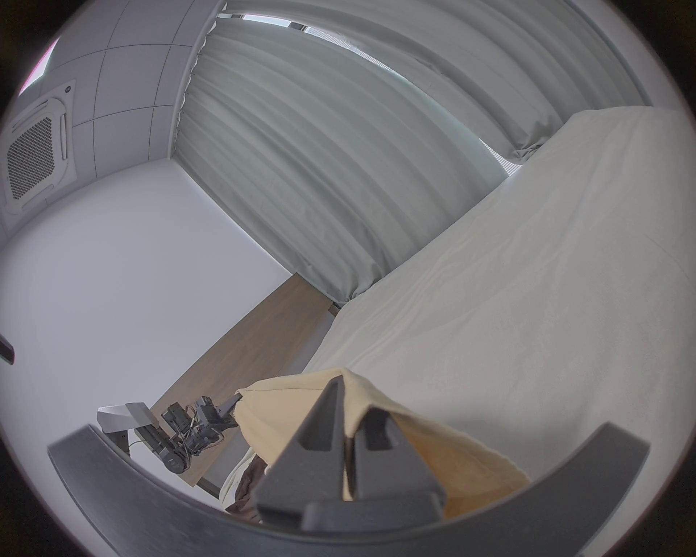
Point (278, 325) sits 117 cm from the camera.
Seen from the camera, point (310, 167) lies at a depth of 105 cm.
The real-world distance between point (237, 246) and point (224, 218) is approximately 33 cm.
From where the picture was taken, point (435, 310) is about 48 cm away.
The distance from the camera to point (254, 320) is 110 cm.
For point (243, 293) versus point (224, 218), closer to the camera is point (243, 293).
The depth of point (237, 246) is 140 cm.
